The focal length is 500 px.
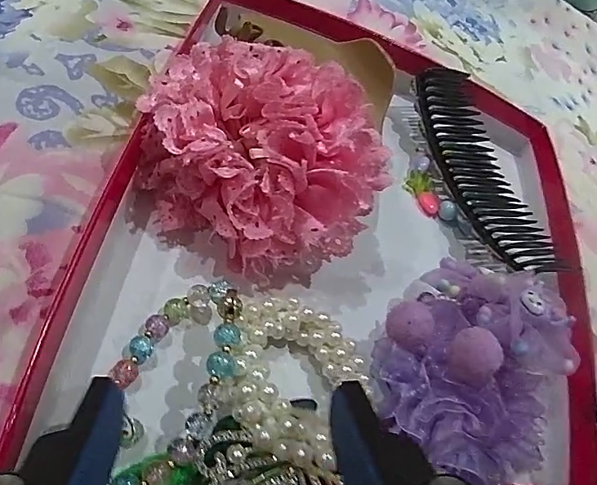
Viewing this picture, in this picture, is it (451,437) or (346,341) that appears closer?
(451,437)

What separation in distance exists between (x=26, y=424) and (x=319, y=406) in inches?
3.51

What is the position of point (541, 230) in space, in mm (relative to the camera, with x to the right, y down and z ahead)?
(127, -7, 241)

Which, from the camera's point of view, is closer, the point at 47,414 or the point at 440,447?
the point at 47,414

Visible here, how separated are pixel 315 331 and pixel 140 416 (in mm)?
66

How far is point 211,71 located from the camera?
180mm

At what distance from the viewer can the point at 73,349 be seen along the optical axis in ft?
0.454

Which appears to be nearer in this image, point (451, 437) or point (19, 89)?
point (451, 437)

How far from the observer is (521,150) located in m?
0.301

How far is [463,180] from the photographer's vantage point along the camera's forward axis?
9.59 inches

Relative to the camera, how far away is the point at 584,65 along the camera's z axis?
1.424ft

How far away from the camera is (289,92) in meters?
0.179

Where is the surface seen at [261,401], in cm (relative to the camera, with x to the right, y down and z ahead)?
(-1.0, 4.5, 14.0)

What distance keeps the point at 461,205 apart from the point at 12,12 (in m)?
0.246

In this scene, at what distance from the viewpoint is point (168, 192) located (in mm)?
179

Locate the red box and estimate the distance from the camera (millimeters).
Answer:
[572,248], 237 millimeters

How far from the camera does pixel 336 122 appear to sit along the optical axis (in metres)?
0.184

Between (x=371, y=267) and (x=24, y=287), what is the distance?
5.35 inches
